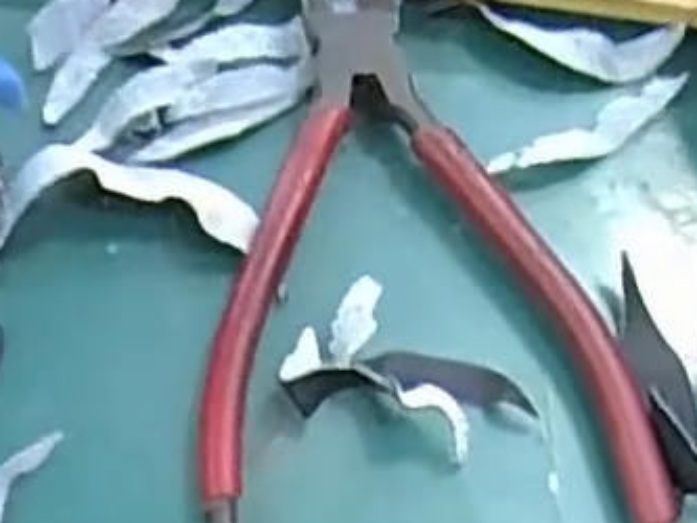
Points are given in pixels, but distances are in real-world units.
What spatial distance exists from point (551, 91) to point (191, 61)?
0.09m

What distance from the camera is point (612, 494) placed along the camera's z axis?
10.77 inches

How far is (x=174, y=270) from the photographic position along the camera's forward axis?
0.29m

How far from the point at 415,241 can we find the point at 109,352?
0.247ft

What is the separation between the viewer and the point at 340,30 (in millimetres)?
314

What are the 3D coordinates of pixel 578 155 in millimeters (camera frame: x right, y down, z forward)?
(56, -26, 315)

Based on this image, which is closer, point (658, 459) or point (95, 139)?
point (658, 459)

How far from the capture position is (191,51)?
0.32 meters

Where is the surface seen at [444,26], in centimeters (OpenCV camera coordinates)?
(2.5, -6.1, 33.2)

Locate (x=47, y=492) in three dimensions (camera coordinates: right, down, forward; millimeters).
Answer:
(-63, 49, 268)

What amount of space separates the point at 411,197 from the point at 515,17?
0.184 feet

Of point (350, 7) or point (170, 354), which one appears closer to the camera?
point (170, 354)

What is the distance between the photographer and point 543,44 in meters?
0.32

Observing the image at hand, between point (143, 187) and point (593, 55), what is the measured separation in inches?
4.64

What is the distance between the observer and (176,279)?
0.29 metres

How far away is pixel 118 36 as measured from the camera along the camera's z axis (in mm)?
320

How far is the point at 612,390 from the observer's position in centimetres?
27.7

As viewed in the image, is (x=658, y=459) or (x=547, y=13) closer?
(x=658, y=459)

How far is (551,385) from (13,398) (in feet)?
0.39

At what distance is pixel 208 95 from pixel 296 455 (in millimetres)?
91

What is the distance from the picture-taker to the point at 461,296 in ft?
0.96
